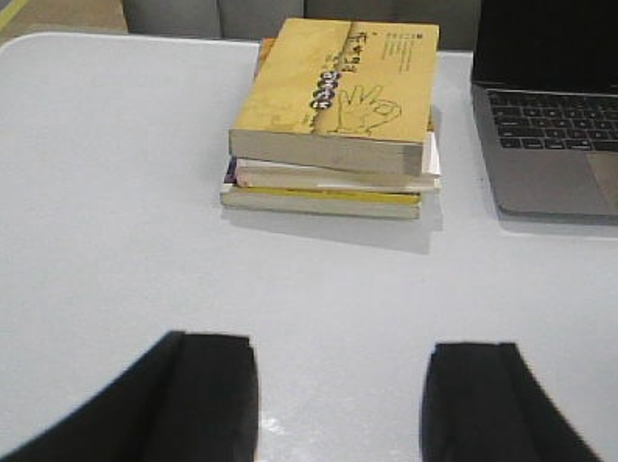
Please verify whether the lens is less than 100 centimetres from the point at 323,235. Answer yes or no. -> yes
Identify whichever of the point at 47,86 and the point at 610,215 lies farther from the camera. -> the point at 47,86
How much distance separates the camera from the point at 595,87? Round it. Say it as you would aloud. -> seventy-four centimetres
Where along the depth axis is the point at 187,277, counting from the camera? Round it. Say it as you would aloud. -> fifty-three centimetres
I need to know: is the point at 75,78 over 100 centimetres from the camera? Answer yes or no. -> no
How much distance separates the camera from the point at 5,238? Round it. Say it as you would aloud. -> fifty-six centimetres
